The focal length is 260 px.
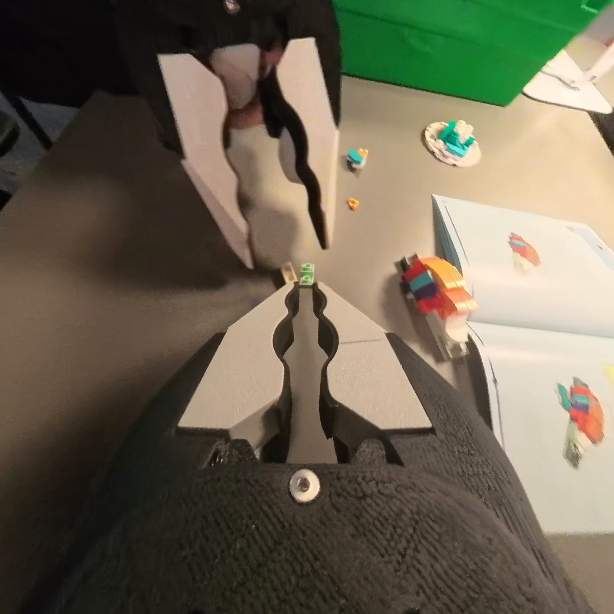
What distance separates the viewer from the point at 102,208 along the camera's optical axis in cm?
17.3

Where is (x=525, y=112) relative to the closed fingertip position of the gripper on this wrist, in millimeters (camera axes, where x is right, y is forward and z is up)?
(291, 190, 246)

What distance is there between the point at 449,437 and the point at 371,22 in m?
0.37

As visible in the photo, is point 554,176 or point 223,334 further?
point 554,176

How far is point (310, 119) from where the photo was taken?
13.4cm

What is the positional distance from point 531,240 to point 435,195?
0.300 feet

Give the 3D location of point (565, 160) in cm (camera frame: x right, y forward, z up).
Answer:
(31.4, 31.2, 17.8)

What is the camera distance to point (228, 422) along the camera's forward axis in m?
0.07

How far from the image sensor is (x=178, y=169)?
0.20 metres

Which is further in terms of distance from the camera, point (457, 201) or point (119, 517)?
point (457, 201)

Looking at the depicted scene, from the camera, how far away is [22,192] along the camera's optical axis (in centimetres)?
16.7

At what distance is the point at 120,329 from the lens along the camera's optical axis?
145 mm

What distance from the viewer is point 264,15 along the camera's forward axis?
0.387 ft

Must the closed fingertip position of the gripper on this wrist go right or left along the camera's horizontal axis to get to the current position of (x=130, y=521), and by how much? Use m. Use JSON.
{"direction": "left", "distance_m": 0.031}

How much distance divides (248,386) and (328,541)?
0.04 metres

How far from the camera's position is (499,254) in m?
0.21

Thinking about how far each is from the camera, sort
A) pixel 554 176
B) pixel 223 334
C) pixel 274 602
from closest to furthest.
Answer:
pixel 274 602
pixel 223 334
pixel 554 176

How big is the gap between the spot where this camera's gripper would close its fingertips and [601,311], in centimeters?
23.8

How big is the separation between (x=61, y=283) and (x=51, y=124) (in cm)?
155.1

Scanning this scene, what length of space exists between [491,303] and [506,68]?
0.991ft

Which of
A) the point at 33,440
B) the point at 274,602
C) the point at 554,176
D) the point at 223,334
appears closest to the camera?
the point at 274,602

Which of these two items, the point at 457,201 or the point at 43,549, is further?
the point at 457,201

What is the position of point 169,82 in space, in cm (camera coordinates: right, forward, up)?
(-6.1, 11.5, 10.0)

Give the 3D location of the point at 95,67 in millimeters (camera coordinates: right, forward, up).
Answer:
(-176, 214, 199)

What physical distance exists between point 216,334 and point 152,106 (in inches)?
4.28

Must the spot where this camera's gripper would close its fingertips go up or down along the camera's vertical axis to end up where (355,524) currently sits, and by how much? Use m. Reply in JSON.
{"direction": "down", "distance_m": 0.052}

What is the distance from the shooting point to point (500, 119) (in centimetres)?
32.2
